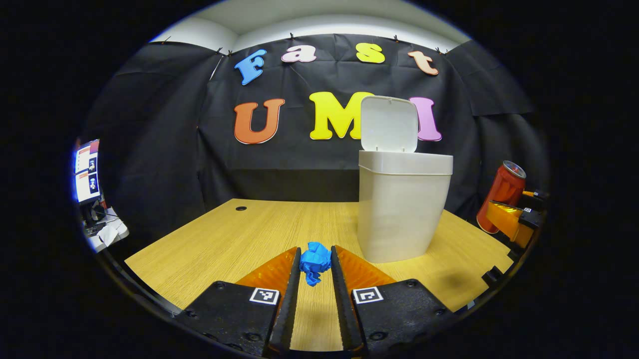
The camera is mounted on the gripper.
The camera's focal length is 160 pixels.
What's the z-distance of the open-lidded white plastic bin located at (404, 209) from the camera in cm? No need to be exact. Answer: Approx. 28 cm
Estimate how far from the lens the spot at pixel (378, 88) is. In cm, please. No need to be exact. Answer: Approx. 70 cm
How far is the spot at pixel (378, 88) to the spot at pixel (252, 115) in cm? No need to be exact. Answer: Approx. 72 cm
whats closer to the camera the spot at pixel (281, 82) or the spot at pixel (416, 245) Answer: The spot at pixel (416, 245)
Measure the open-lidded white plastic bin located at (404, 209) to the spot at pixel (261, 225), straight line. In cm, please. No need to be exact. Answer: Approx. 45 cm
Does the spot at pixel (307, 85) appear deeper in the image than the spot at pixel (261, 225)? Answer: Yes
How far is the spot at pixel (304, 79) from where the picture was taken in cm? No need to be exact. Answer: Approx. 70 cm
